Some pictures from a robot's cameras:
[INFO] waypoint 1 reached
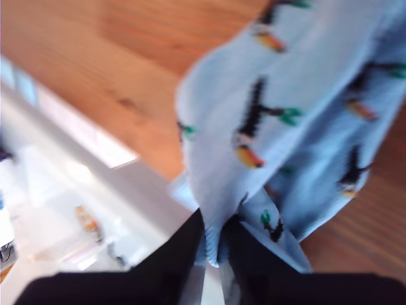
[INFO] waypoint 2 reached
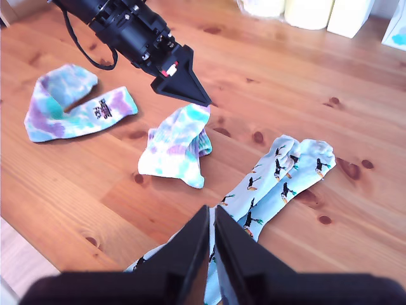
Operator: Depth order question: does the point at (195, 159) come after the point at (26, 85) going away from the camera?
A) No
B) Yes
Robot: A
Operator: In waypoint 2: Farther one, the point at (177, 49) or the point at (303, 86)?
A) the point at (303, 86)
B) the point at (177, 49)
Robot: A
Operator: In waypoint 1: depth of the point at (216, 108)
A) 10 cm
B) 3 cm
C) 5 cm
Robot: A
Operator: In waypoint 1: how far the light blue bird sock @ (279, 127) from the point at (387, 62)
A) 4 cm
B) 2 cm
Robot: A
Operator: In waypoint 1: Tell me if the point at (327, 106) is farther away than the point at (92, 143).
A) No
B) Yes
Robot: A
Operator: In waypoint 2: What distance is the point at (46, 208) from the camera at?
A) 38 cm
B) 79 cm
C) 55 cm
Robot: A
